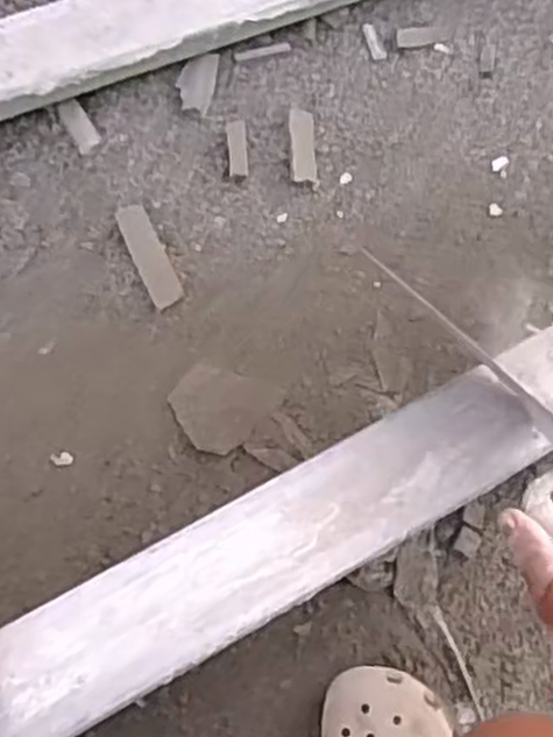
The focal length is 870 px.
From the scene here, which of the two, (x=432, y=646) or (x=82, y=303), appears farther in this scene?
(x=82, y=303)

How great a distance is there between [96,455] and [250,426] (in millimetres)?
144

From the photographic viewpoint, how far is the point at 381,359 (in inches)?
32.97

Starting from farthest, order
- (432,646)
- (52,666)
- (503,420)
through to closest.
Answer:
1. (432,646)
2. (503,420)
3. (52,666)

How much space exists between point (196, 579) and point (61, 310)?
0.378m

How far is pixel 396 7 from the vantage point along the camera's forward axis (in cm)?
97.7

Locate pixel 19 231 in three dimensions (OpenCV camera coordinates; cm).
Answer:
(-25.4, -13.6, 87.3)

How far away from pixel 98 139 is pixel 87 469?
33.9 cm

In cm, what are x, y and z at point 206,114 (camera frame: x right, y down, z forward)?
(-7.2, -26.3, 91.0)

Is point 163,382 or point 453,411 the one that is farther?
point 163,382

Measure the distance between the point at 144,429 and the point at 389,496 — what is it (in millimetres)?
306

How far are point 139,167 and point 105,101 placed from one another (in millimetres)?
83

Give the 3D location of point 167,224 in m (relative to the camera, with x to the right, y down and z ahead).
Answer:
(-0.108, -0.143, 0.872)

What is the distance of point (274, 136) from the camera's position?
918 mm

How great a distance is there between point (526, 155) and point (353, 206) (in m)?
0.205

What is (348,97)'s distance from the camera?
94.1cm

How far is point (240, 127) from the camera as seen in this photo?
0.912 meters

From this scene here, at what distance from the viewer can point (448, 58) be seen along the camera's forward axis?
967 mm

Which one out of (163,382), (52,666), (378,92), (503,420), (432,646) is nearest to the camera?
(52,666)

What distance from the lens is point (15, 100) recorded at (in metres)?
0.834

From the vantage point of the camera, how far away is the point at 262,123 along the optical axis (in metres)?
0.921

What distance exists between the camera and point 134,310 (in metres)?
0.840
